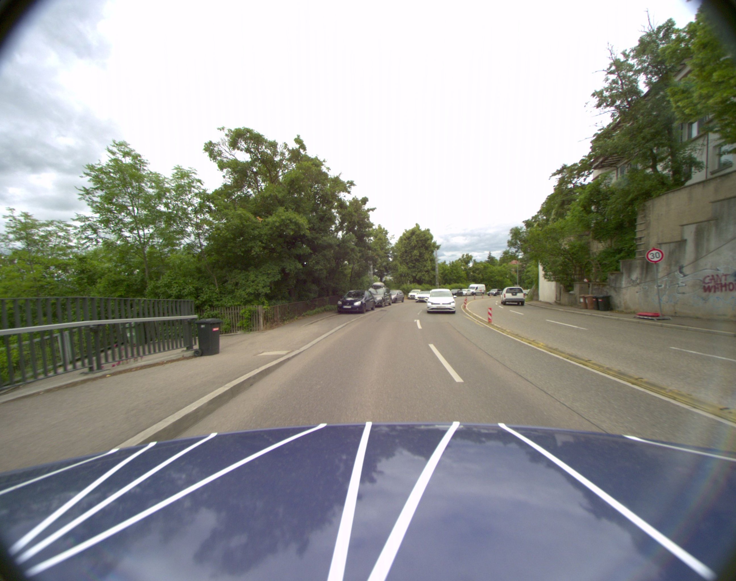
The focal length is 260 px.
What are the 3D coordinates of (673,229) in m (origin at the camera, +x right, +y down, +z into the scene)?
(15.15, -3.19, 12.88)

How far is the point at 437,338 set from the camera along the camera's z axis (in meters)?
8.90

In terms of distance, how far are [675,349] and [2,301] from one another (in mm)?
20412

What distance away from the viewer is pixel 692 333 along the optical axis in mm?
8742

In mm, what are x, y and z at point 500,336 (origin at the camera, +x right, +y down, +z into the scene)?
(4639, 1504, 9147)

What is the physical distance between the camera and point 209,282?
37.7 ft

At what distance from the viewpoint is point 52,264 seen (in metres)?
9.20

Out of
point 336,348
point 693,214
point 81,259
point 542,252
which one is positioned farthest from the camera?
point 542,252

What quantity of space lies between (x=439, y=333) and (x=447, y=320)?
3.97 meters

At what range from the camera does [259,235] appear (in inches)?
417

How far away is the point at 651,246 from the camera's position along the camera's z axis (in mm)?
14200

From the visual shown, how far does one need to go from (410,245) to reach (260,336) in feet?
143

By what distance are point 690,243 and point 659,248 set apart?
4.38 feet

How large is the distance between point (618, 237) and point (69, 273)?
99.4ft

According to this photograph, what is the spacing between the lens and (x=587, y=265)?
1824 centimetres

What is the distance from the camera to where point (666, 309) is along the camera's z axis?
1147 cm

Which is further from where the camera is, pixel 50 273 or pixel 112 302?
pixel 50 273

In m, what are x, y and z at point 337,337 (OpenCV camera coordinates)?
(-1.17, 1.58, 9.35)

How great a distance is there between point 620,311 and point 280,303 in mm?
18076

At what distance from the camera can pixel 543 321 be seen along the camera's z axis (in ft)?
42.9

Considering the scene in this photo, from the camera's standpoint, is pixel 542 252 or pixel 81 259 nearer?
pixel 81 259

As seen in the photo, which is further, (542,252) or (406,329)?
(542,252)

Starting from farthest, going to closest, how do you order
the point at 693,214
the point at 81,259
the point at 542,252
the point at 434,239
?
the point at 434,239 > the point at 542,252 > the point at 693,214 > the point at 81,259
